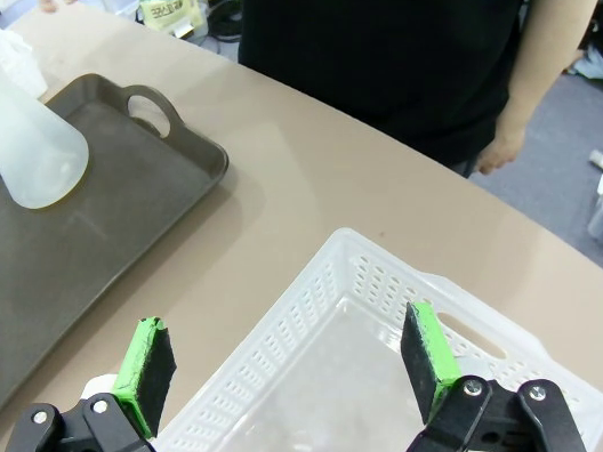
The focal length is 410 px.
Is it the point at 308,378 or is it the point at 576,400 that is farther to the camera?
the point at 308,378

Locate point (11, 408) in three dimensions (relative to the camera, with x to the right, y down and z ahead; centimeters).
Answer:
(-26.5, 17.0, 28.9)

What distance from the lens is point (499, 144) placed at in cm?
49.1

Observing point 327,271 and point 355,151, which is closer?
point 327,271

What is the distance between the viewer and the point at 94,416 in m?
0.079

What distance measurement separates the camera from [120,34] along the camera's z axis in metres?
0.585

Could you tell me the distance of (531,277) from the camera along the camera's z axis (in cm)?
32.0

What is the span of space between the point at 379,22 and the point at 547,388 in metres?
0.375

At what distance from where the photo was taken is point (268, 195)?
0.389 meters

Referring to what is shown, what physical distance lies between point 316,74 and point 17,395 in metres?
0.464

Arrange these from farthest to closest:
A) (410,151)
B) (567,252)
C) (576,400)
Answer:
(410,151) → (567,252) → (576,400)

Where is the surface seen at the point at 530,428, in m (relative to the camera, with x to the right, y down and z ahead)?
(0.050, 0.044, 0.073)

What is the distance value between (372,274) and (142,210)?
0.239 m

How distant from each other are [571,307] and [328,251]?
8.94 inches

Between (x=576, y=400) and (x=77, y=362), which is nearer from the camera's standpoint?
(x=576, y=400)

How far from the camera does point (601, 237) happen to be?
1.240m

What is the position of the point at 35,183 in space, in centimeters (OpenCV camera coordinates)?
(-28.1, -4.5, 37.5)

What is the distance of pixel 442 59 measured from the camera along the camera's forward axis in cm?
37.9

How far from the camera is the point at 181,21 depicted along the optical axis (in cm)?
181.9

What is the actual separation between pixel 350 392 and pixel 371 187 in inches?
7.36

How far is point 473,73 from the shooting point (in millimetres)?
388

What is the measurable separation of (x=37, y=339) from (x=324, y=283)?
274 mm

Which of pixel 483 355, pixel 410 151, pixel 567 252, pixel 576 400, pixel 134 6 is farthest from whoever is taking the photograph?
pixel 134 6
